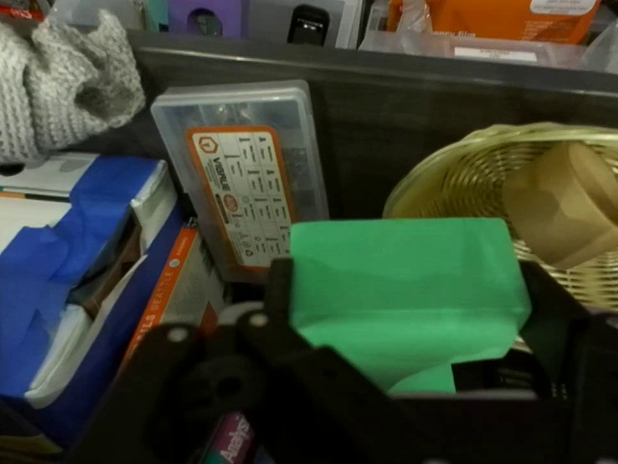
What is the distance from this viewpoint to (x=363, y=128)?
11.91 inches

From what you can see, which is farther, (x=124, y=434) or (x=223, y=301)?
(x=223, y=301)

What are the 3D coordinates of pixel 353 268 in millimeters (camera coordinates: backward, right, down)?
(-152, 14, 12)

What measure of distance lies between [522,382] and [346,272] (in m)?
0.251

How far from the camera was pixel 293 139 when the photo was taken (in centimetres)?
29.2

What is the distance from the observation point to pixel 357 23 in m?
0.451

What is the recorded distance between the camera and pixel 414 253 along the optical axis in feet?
0.508

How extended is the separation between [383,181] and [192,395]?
24.4cm

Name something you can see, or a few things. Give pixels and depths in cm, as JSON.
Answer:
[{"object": "orange-bordered label", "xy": [246, 187], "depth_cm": 32.6}]

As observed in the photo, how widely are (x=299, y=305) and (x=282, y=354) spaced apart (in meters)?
0.040

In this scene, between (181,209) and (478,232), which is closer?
(478,232)

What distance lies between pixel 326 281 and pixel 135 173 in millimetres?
243

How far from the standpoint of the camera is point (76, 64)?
10.54 inches

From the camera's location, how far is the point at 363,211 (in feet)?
1.155

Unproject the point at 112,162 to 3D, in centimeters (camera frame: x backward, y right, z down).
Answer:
(-35.3, -14.5, -5.1)

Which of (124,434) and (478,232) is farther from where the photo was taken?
(478,232)

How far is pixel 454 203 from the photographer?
0.997 feet

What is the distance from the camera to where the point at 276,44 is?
11.72 inches
